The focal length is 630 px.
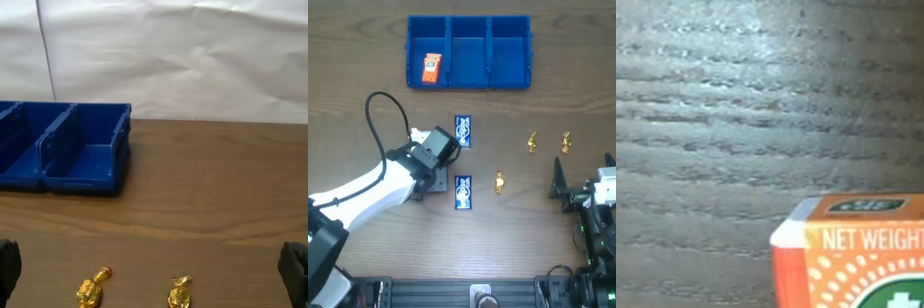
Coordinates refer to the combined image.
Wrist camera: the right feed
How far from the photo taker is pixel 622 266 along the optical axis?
0.318ft

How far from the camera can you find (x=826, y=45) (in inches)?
3.46

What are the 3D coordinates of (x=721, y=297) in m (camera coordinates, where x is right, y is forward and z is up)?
(-0.007, 0.095, -0.021)

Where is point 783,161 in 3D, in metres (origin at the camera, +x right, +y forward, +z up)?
(0.002, 0.091, -0.001)

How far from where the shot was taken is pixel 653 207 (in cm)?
9.5

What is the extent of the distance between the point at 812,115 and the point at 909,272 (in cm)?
2.9

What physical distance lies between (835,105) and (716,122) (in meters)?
0.017

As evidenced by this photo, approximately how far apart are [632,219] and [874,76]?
0.040 meters

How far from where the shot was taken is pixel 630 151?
9.4 cm

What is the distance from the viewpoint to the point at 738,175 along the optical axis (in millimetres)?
92

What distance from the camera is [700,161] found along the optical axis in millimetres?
93

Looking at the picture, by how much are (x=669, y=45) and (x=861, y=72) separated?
1.03 inches

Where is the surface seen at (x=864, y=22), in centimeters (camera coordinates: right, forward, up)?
(1.3, 8.6, 1.8)

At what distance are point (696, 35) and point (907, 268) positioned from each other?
44 millimetres

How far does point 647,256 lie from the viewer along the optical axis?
0.317 ft

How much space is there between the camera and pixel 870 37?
0.087 m

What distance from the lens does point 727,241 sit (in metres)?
0.094

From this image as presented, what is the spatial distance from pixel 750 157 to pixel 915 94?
0.082 feet
